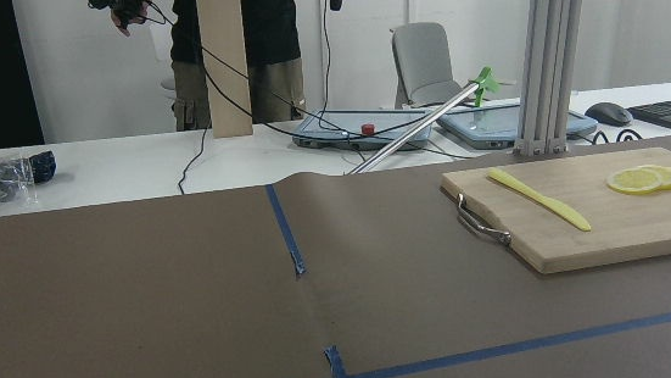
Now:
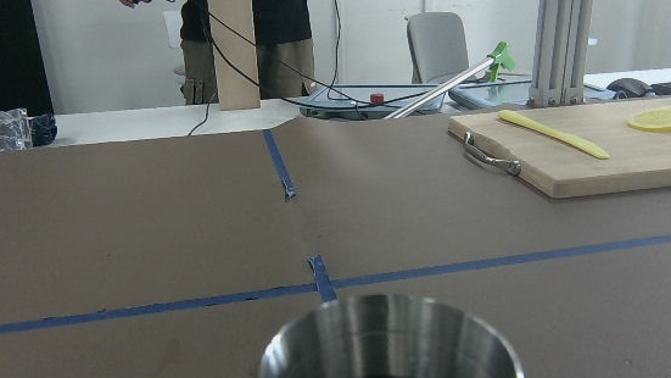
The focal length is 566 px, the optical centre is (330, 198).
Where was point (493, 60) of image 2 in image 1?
[478, 85]
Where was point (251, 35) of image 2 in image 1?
[243, 68]
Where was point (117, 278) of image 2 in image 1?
[153, 375]
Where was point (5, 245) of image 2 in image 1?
[41, 335]
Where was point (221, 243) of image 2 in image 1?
[242, 331]
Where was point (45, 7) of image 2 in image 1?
[30, 21]
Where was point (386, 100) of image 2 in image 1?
[377, 131]
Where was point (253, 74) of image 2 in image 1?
[246, 104]
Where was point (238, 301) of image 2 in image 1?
out of view
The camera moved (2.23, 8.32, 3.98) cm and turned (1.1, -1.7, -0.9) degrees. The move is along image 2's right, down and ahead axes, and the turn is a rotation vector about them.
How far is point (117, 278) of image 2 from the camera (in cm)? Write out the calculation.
Same point in image 1: (153, 375)
Lens distortion: small
Without the rotation = (153, 375) rotated by (-1.1, 1.7, 0.9) degrees = (167, 383)
Disparity in y = 383 - 278 = 105 px
Pixels from centre = 383 - 198 = 185 px
Depth = (focal length * move down - pixels from centre * move ahead) / disparity = (566 * 8.32 - 185 * 3.98) / 105 = (4709.12 - 736.3) / 105 = 3972.82 / 105 = 37.8 cm
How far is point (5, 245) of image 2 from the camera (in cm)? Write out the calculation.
Same point in image 1: (41, 335)
Lens distortion: small
Without the rotation = (41, 335) rotated by (-1.1, 1.7, 0.9) degrees = (58, 340)
Disparity in y = 340 - 245 = 95 px
Pixels from centre = 340 - 198 = 142 px
Depth = (focal length * move down - pixels from centre * move ahead) / disparity = (566 * 8.32 - 142 * 3.98) / 95 = (4709.12 - 565.16) / 95 = 4143.96 / 95 = 43.6 cm
